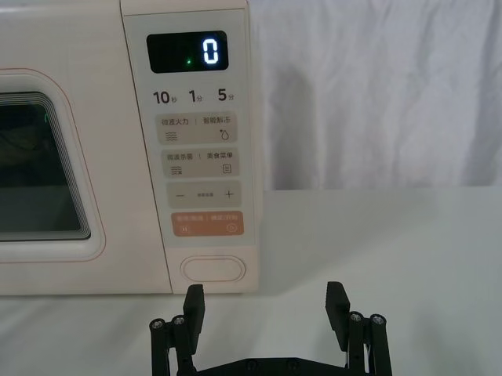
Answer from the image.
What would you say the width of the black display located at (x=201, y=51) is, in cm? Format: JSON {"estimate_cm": 2.3}
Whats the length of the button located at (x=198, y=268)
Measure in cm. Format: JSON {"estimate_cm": 5.6}
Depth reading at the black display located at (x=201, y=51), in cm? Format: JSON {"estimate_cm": 20.1}
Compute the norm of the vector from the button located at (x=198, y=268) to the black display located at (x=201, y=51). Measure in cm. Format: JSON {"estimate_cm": 17.6}
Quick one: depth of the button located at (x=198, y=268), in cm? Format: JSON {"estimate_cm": 27.3}
